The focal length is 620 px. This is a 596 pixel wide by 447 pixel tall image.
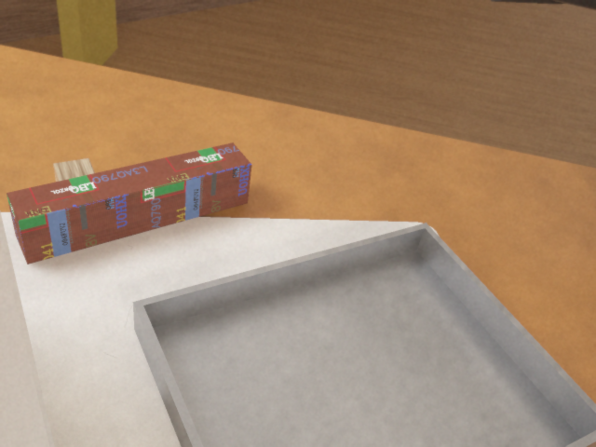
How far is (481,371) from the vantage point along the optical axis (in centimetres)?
46.8

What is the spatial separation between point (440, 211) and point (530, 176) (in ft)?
0.47

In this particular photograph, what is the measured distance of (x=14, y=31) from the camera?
260.5 centimetres

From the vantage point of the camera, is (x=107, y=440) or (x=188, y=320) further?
(x=188, y=320)

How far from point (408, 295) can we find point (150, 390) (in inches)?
8.75

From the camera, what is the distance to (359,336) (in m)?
0.48

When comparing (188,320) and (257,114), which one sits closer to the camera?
(188,320)

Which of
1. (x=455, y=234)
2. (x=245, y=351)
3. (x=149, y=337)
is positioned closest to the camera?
(x=149, y=337)

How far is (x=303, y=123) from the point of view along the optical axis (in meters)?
0.71

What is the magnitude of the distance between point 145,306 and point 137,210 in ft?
0.35

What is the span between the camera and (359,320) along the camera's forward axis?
0.49 metres

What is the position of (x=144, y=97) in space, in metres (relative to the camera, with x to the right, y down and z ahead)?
(-0.174, -0.143, 0.701)

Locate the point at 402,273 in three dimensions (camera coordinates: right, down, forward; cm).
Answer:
(9.1, 4.3, 53.6)

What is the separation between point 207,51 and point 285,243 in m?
2.43

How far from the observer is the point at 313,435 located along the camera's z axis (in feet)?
1.34

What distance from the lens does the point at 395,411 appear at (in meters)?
0.43

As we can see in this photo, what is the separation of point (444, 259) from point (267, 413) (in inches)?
8.18

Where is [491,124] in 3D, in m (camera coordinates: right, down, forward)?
(0.836, -0.429, 2.671)

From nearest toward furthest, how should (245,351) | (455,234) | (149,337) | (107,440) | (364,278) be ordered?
(107,440) → (149,337) → (245,351) → (364,278) → (455,234)

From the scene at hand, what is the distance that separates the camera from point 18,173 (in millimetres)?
572

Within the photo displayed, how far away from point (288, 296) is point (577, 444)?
9.00 inches

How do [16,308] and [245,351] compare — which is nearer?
[16,308]

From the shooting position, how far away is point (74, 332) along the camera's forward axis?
446 mm
